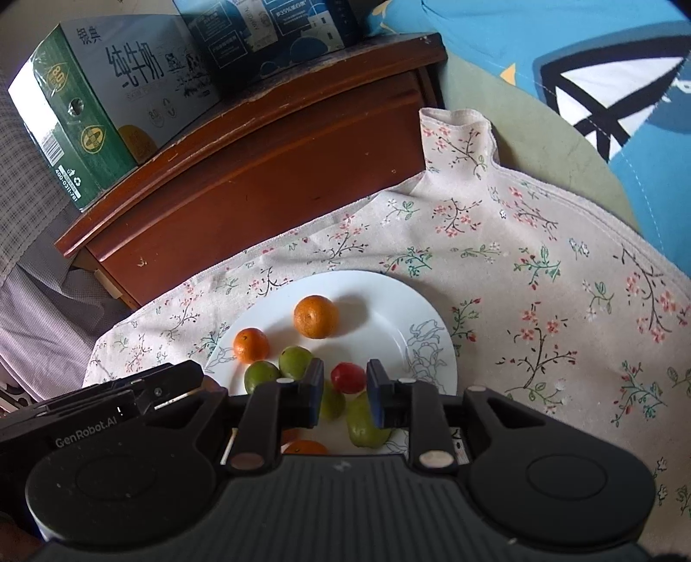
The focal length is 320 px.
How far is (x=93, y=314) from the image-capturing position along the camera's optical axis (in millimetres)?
489

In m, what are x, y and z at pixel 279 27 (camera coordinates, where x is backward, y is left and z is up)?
(-0.348, 0.090, 0.385)

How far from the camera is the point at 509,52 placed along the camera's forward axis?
140 millimetres

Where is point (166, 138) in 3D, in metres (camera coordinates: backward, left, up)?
(-0.301, 0.201, 0.175)

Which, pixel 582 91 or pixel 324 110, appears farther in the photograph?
pixel 324 110

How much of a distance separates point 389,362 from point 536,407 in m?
0.10

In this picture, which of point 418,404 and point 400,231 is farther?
point 400,231

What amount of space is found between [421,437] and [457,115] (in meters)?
0.26

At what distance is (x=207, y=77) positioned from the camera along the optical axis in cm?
42.4

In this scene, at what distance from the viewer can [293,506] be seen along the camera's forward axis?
4.5cm

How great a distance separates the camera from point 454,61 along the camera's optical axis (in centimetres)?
22.2

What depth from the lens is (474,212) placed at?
282mm

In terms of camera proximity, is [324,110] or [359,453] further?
[324,110]

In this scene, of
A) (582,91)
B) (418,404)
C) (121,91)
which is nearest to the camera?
(418,404)

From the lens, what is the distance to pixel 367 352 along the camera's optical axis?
0.23 metres

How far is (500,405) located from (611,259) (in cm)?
12.9

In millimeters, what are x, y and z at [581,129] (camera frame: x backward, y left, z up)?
(-116, -125, 84)

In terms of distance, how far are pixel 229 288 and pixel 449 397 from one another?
0.29 meters

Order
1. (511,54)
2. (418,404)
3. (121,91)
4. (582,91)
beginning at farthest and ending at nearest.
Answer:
(121,91) → (511,54) → (582,91) → (418,404)

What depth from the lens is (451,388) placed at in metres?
0.18

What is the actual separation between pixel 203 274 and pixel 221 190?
11.3cm

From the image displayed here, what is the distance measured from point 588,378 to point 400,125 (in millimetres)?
278

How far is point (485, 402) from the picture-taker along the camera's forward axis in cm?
7.8
